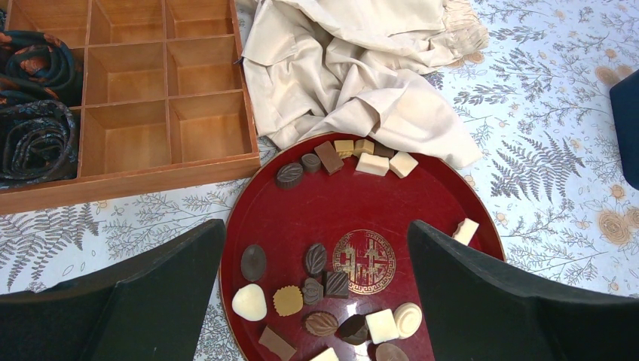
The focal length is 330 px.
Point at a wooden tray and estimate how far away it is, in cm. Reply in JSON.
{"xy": [349, 210], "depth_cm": 37.1}
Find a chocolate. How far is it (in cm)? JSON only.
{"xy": [254, 256], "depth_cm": 32.3}
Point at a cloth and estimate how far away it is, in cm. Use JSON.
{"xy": [38, 125], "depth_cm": 32.6}
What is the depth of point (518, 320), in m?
0.07
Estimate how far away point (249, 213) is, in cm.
35.3
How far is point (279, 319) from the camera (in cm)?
31.6
